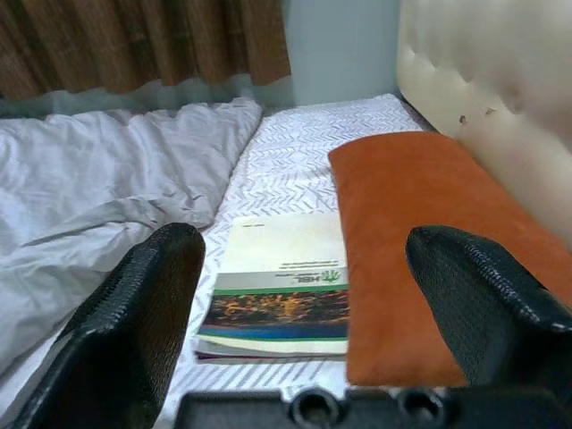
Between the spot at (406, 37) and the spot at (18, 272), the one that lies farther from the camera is the spot at (406, 37).
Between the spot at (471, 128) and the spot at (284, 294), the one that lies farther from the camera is the spot at (471, 128).
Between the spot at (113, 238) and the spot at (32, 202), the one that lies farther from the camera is the spot at (32, 202).
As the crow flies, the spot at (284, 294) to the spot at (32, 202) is sixty centimetres.
